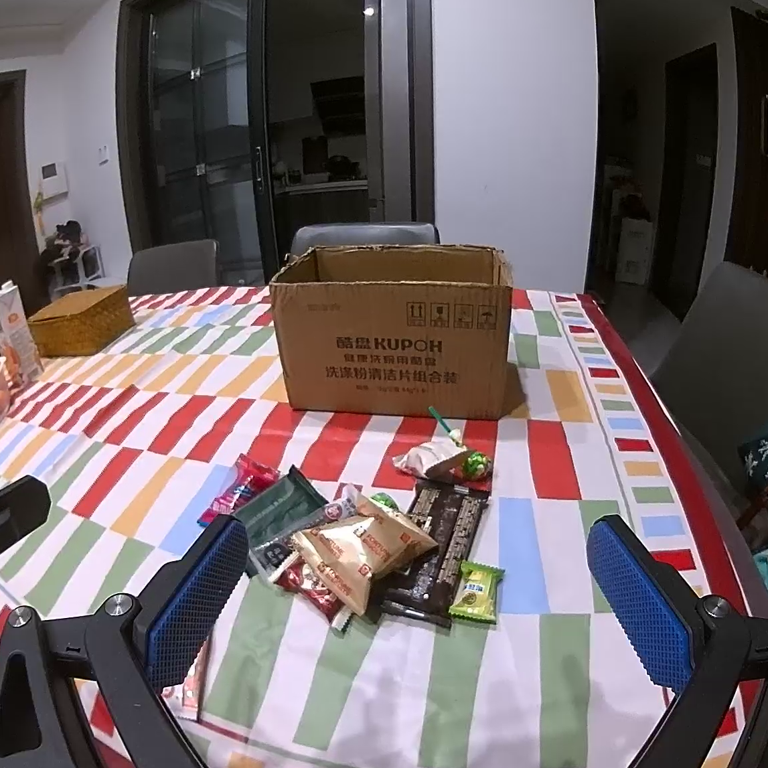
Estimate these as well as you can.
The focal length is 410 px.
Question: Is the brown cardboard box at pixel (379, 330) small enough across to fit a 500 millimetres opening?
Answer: Yes

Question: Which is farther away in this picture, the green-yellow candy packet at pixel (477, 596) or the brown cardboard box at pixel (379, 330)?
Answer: brown cardboard box

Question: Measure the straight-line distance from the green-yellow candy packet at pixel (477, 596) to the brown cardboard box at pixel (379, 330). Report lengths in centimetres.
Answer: 24.8

